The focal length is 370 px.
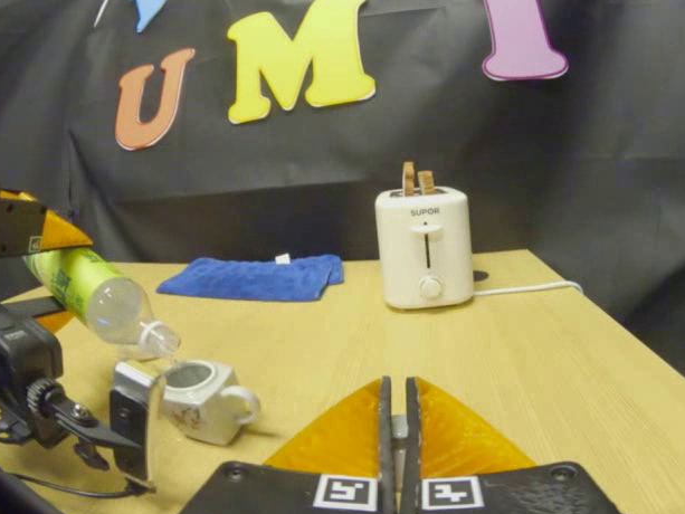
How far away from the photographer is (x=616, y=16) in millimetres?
366

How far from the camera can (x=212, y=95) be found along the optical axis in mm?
765

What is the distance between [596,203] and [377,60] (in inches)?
21.37

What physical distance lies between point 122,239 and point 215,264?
1.557 ft

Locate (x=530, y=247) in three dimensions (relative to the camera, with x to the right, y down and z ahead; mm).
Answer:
(383, -16, 657)

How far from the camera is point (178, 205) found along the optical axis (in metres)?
0.851

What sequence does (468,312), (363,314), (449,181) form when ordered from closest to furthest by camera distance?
1. (468,312)
2. (363,314)
3. (449,181)

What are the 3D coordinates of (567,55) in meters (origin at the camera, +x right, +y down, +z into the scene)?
(0.393, -0.413, 0.447)

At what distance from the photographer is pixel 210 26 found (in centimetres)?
72.8

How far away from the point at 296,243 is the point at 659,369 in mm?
711

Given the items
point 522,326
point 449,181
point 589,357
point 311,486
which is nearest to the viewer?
point 311,486

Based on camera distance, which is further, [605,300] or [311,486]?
[605,300]

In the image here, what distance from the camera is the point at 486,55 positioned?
1.679 feet

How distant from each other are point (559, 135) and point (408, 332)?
48.7 centimetres

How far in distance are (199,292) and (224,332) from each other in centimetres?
20.0

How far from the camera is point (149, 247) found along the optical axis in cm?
93.5

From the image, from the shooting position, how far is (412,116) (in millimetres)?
615

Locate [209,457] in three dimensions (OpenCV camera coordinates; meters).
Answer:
(-0.111, 0.176, 0.219)

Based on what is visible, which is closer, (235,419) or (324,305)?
(235,419)

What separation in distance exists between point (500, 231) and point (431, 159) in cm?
21.9

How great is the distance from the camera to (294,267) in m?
0.714

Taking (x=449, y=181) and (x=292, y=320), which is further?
(x=449, y=181)

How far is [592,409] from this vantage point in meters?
0.202
